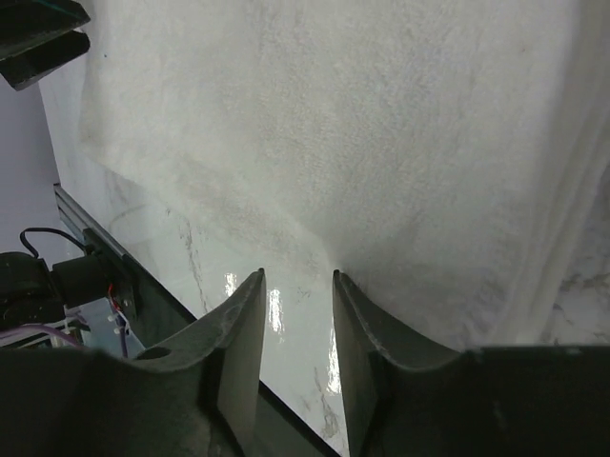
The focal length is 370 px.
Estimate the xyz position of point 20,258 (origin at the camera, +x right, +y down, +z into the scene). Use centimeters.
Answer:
(-34.1, 3.5, 44.4)

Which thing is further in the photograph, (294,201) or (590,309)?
(294,201)

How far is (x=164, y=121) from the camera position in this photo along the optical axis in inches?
11.17

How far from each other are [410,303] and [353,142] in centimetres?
7.3

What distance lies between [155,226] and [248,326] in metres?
0.29

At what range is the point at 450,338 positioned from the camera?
148 mm

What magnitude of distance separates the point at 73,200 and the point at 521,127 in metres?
0.69

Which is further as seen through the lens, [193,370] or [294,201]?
[294,201]

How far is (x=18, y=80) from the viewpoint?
0.32 m

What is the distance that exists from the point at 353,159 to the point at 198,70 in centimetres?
13.3

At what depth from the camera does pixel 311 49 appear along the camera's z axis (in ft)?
0.54

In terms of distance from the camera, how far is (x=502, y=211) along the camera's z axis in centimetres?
12.3

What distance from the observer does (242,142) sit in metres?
0.22

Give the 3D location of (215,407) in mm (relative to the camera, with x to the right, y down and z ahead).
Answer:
(-17, 35, 72)

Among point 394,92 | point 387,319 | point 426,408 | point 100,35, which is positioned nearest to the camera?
point 426,408

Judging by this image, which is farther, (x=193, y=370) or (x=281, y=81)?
(x=281, y=81)

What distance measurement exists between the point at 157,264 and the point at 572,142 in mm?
369

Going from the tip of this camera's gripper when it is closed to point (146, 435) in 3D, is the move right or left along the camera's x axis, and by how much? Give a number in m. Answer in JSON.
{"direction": "left", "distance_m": 0.019}

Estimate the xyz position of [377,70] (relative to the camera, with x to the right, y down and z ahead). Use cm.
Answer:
(2.9, -6.1, 14.3)

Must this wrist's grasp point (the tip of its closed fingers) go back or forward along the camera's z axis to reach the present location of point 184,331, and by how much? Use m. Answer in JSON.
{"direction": "back", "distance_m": 0.060}

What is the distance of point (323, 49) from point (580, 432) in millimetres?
160

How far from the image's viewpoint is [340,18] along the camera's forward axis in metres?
0.15

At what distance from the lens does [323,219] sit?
181 mm

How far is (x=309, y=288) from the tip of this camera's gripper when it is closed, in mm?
63

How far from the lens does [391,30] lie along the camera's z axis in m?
0.14

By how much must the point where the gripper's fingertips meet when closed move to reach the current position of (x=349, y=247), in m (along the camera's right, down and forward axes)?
(0.023, -0.013, 0.025)

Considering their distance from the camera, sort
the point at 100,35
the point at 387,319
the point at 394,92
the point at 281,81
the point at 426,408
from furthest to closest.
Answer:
the point at 100,35 > the point at 281,81 > the point at 394,92 > the point at 387,319 > the point at 426,408
